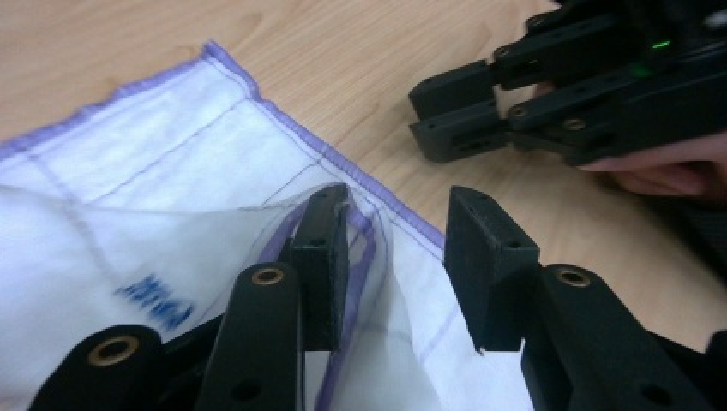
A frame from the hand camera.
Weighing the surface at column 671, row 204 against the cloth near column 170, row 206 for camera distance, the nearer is the cloth near column 170, row 206.
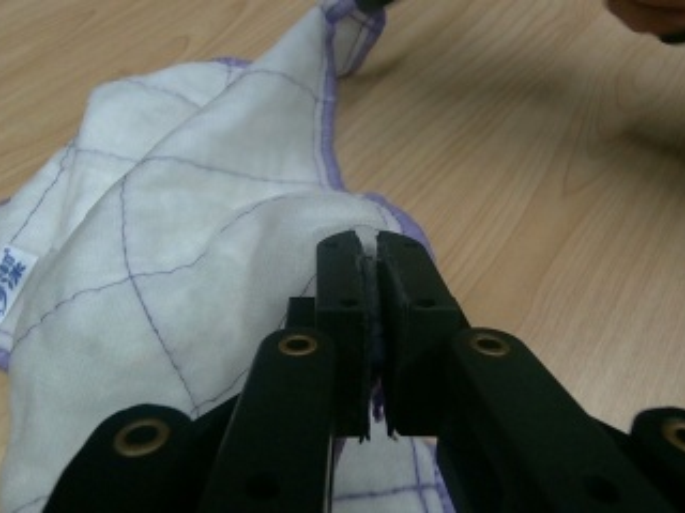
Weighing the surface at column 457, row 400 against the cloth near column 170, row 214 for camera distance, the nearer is the surface at column 457, row 400.
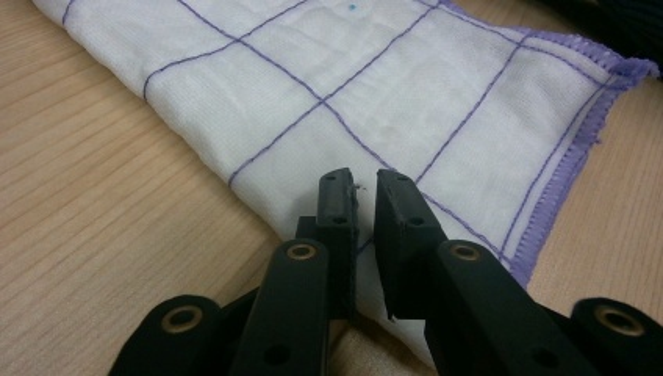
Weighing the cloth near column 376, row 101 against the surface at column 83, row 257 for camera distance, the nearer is the surface at column 83, row 257.
